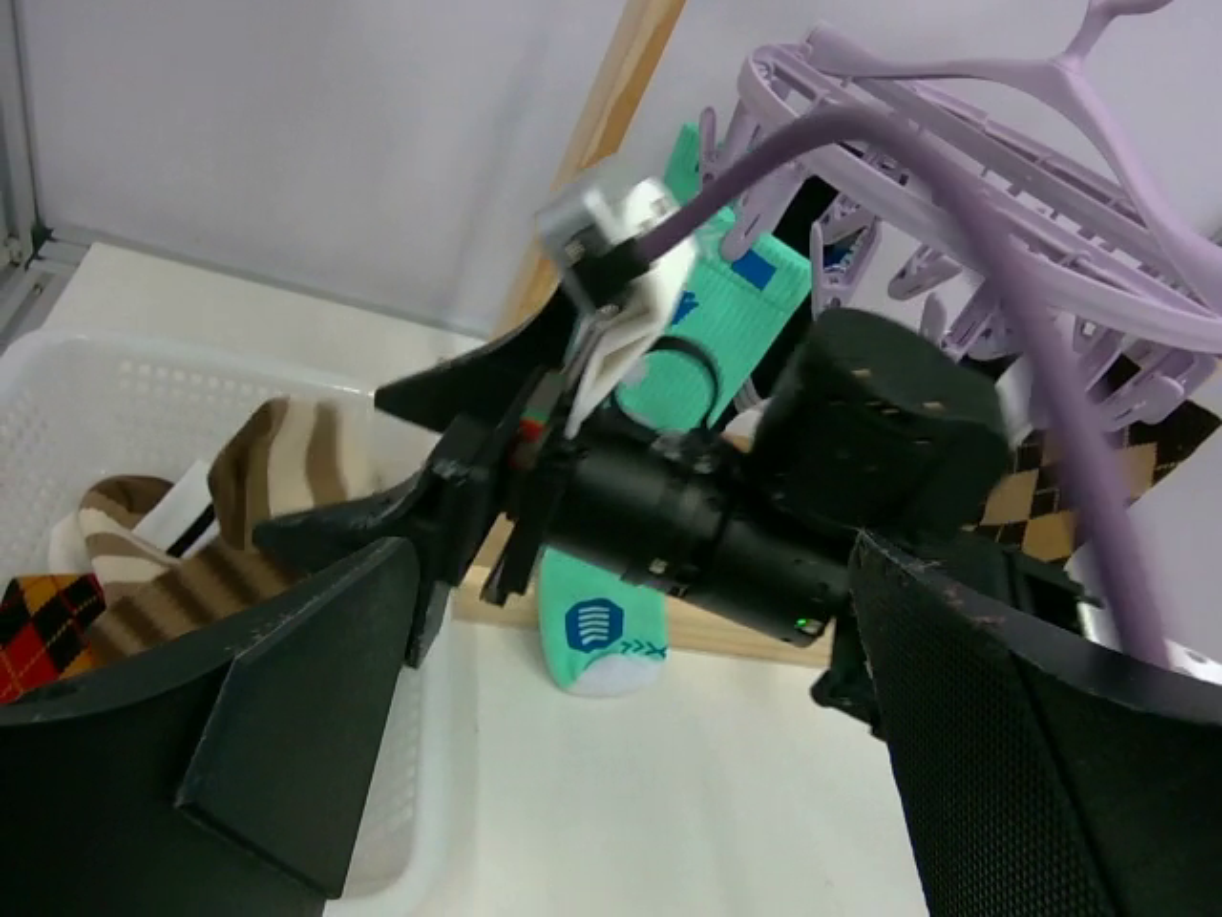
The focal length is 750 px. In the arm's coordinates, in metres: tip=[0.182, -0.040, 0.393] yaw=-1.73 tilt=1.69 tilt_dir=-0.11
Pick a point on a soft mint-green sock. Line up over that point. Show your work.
Soft mint-green sock: at (600, 621)
Where the gripper would land: below the picture
Error right in the picture: about 0.124 m
Error up in the picture: about 0.227 m
Picture right, in the arm's axes = (cos(yaw), sin(yaw)) = (cos(-1.73), sin(-1.73)) = (-0.159, -0.987)
Picture up, in the arm's axes = (-sin(yaw), cos(yaw)) = (0.987, -0.159)
Move = error right * picture right + error up * picture up = 0.124 * (-0.159, -0.987) + 0.227 * (0.987, -0.159) = (0.204, -0.158) m
Target = tip + move = (0.182, -0.040) + (0.204, -0.158) = (0.386, -0.198) m
Distance to move = sqrt(0.204^2 + (-0.158)^2) = 0.258 m
Lined up before moving (within 0.02 m)? 0.258 >= 0.02, so no
